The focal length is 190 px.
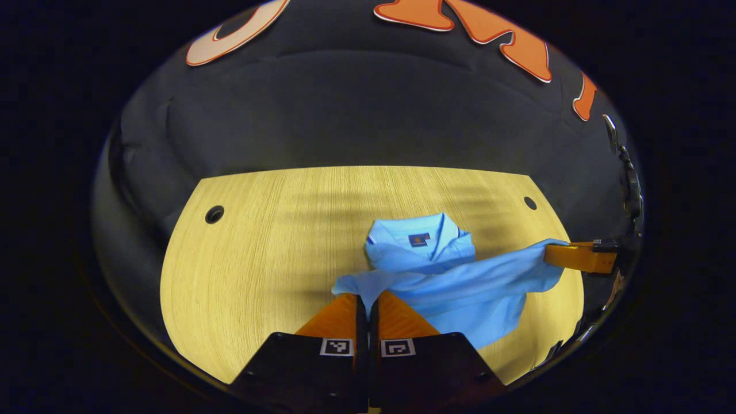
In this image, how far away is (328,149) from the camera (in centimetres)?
38.9

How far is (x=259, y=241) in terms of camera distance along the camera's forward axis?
317 mm

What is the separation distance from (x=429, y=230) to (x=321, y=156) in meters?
0.305

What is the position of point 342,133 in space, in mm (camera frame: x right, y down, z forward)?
(-51, -182, 346)

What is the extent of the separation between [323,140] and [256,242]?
0.278 metres

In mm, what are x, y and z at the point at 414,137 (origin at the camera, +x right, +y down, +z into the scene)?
(104, -181, 363)

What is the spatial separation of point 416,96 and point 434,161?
21.1 cm

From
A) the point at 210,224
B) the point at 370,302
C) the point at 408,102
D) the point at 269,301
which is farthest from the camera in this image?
the point at 210,224

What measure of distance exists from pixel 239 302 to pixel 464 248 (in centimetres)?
42.9

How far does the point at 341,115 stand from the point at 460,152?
30.7cm

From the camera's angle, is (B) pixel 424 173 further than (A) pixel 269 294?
Yes

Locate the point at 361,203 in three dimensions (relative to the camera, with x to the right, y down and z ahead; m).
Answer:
(-0.012, -0.019, 0.398)

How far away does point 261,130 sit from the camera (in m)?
0.316

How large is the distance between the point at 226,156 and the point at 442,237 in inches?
22.15

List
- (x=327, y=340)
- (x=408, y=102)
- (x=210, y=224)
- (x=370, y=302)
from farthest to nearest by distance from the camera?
(x=210, y=224)
(x=408, y=102)
(x=370, y=302)
(x=327, y=340)

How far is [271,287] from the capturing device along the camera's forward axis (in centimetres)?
25.8

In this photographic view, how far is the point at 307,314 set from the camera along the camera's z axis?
0.766 feet

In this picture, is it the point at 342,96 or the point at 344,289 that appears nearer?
the point at 344,289

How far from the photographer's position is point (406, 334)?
77 mm

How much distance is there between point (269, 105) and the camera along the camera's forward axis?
265 millimetres

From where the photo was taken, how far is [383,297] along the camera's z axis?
123mm

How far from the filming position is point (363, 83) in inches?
9.61

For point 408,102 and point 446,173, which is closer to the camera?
point 408,102
